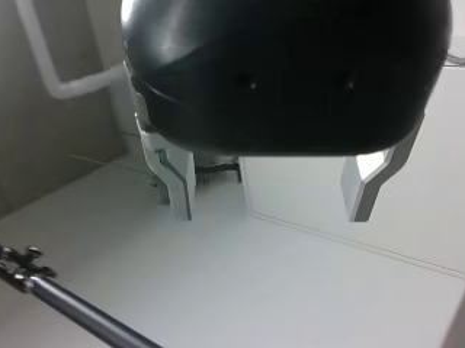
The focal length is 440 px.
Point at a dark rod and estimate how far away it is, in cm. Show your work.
Location: (92, 319)
Endpoints: (85, 328), (97, 309)
Apparent size = sqrt((97 - 85)^2 + (328 - 309)^2) = 22 px
True size ≈ 2.7 cm
Distance from the camera = focal length * true size / apparent size = 440 * 2.7 / 22 = 54.0 cm
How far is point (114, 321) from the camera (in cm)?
55.0
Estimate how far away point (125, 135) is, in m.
2.619
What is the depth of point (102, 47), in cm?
236.2
